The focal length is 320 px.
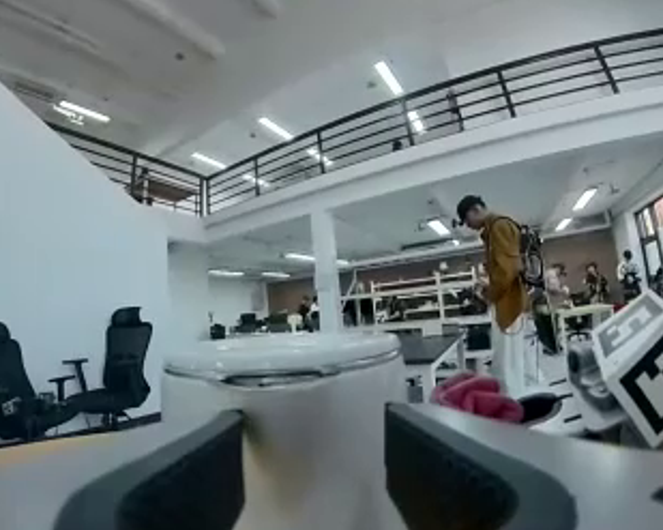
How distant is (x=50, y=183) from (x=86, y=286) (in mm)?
959

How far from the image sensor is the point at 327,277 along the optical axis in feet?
14.276

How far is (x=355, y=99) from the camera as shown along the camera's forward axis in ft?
22.559

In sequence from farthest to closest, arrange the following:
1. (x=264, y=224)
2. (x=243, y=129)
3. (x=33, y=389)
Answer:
(x=243, y=129) > (x=264, y=224) > (x=33, y=389)

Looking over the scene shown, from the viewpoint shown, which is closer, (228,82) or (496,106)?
(496,106)

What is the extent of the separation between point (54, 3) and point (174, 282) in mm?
5725

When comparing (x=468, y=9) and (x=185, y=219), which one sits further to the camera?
(x=185, y=219)

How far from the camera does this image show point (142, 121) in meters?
7.019

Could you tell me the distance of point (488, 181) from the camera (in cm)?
388.0

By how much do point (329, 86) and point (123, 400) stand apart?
6598mm

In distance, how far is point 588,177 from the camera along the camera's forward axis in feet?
13.476

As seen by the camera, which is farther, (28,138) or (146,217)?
(146,217)

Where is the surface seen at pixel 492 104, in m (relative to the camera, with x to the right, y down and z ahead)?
(2.127, -2.088, 3.740)

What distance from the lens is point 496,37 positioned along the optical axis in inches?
150.21

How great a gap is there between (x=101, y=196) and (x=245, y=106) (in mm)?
4046

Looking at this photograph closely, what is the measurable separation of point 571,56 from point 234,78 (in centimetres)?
576.1

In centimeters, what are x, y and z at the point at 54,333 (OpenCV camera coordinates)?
(-222.2, 58.1, 210.1)

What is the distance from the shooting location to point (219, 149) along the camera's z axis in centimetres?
796.6

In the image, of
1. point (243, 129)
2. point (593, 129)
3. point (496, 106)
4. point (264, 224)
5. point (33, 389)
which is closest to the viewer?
point (33, 389)

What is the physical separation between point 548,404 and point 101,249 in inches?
130.48

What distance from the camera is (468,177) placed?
3645 millimetres

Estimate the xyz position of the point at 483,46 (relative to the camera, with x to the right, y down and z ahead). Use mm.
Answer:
(2249, -3156, 3920)

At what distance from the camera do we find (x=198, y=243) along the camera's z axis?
5535mm
